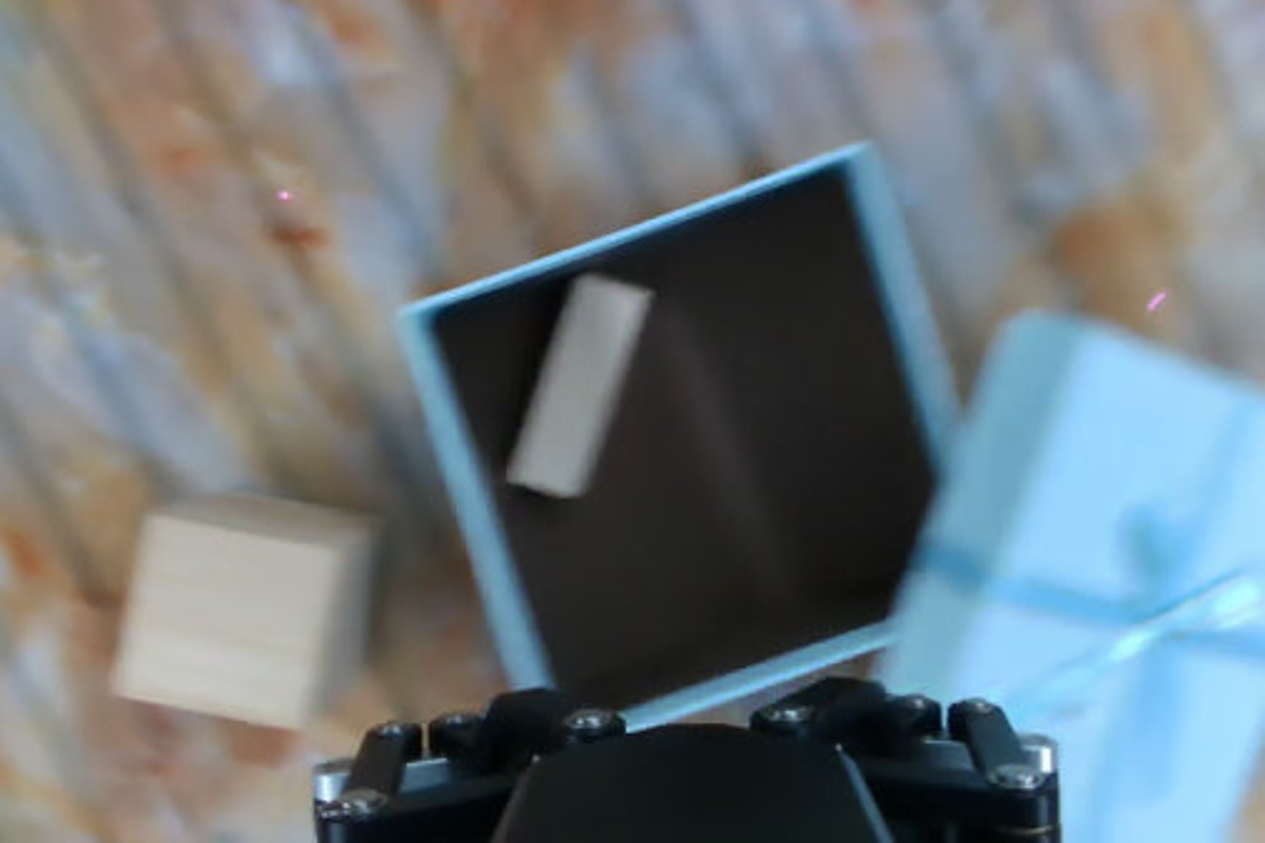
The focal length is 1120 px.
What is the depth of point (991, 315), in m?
0.405
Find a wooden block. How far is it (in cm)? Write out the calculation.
Position in the image: (245, 622)
Edges: (229, 715), (268, 499)
Span in pixels = √((268 − 229)² + (715 − 499)²) = 219 px
True span ≈ 7.2 cm
Depth = focal length × true span ÷ span in pixels = 1120 × 7.2 ÷ 219 = 36.8 cm
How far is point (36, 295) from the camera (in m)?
0.400
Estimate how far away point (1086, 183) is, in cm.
40.2
